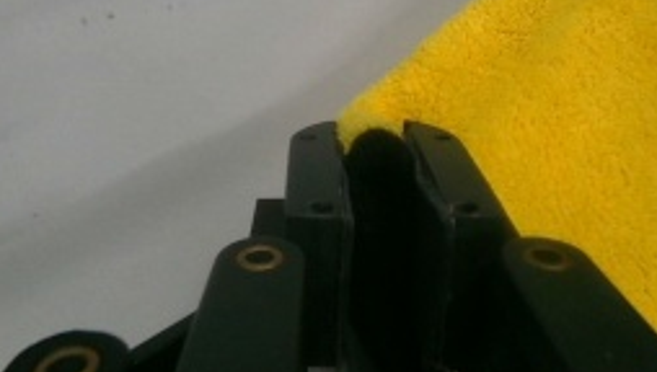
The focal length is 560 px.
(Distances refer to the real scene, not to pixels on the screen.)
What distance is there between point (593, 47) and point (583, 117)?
0.065 feet

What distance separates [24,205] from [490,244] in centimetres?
9.1

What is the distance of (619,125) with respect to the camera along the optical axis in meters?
0.133

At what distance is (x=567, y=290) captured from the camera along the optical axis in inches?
2.56

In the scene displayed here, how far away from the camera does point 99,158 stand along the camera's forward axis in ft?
0.394

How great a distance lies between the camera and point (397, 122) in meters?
0.101

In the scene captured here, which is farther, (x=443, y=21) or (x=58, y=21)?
(x=443, y=21)

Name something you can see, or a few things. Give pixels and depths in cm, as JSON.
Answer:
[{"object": "cloth", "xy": [642, 112], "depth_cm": 13.7}]

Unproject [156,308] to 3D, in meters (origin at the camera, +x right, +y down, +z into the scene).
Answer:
(-0.033, 0.024, 0.110)

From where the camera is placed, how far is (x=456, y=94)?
0.367 ft

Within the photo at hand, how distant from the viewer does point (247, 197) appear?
12.4 cm

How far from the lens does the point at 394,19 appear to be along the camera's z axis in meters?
0.158

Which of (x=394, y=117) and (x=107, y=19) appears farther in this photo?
(x=107, y=19)

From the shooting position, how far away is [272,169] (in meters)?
0.129

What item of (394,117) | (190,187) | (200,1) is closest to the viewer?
(394,117)

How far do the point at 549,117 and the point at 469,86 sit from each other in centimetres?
2.6

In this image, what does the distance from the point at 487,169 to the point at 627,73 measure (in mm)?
53

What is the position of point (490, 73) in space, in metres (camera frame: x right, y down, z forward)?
(0.034, -0.024, 0.118)
